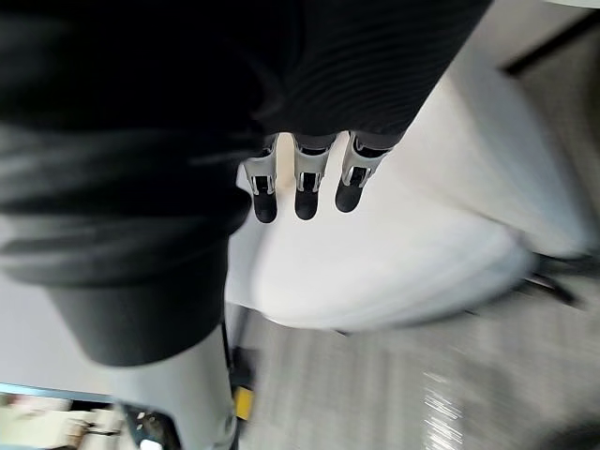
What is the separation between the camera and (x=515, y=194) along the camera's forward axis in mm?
322

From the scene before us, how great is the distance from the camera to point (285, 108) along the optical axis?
6.6cm

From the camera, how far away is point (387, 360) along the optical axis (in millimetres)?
836

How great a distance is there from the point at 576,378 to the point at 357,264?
434 mm

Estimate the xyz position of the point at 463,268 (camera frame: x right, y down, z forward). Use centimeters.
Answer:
(23.6, 4.3, 39.0)

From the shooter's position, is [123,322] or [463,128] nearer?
[123,322]

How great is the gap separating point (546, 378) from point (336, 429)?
0.625m

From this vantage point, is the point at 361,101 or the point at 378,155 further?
the point at 378,155

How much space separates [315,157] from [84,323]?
0.104 metres

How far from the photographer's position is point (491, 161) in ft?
1.032

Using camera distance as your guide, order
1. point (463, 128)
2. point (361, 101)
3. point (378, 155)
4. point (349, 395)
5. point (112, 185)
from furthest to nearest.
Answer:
point (349, 395) > point (463, 128) > point (378, 155) > point (361, 101) > point (112, 185)

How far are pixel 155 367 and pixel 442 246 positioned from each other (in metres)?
0.396

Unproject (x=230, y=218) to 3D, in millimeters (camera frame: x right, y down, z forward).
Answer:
(-14, -4, 64)

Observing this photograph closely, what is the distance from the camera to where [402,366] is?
2.598ft

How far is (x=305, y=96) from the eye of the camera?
6.2 cm

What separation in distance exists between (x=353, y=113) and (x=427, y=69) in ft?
0.061

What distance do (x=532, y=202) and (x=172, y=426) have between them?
1.391ft

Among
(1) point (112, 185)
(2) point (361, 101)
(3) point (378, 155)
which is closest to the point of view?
(1) point (112, 185)

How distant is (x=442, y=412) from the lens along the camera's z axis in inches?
26.00

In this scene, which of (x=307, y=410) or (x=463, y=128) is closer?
(x=463, y=128)

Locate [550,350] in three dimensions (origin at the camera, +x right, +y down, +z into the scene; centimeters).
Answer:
(48.8, 21.2, 52.7)

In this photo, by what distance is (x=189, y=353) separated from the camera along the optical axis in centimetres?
7.1

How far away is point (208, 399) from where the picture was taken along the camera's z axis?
3.09 inches
